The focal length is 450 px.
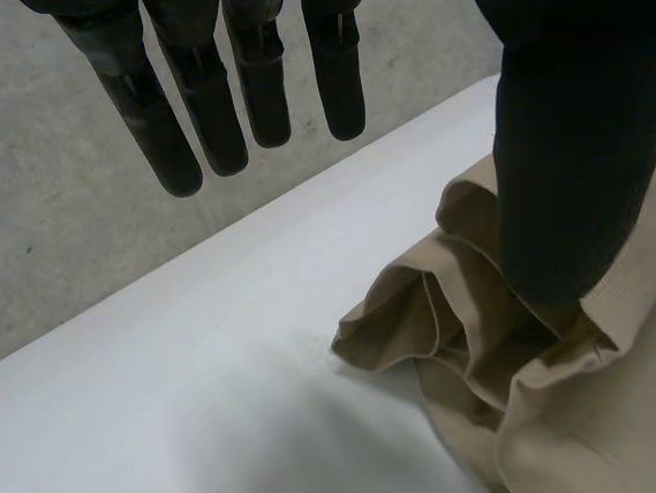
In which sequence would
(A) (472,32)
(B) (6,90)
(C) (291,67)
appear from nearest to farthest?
1. (B) (6,90)
2. (C) (291,67)
3. (A) (472,32)

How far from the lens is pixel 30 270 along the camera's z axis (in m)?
0.554

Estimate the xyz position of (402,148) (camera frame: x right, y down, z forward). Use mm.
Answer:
(115, -151, 695)

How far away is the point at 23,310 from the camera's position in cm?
55.6

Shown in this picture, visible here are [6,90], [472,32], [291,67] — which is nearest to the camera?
[6,90]

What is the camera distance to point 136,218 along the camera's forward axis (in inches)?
24.00

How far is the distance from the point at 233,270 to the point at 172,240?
6.10 inches

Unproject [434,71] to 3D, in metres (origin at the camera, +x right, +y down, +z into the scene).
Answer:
(0.199, -0.328, 0.841)

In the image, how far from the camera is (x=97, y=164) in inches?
22.70

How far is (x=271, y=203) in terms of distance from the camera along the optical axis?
0.689 m

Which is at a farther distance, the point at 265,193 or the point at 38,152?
the point at 265,193

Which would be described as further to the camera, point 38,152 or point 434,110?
point 434,110

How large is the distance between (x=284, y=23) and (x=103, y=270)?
1.445ft

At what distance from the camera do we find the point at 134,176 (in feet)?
1.971

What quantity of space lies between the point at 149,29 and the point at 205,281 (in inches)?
13.25

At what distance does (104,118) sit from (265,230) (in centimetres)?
24.7

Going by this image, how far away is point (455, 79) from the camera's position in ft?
2.860

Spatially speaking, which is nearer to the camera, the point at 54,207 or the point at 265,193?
the point at 54,207

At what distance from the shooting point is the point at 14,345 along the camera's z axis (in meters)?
0.553

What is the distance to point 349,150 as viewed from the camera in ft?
2.512

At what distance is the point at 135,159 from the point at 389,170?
0.341m

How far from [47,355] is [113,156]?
0.253 m

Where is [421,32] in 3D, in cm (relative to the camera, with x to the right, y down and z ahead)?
(16.9, -38.7, 81.3)
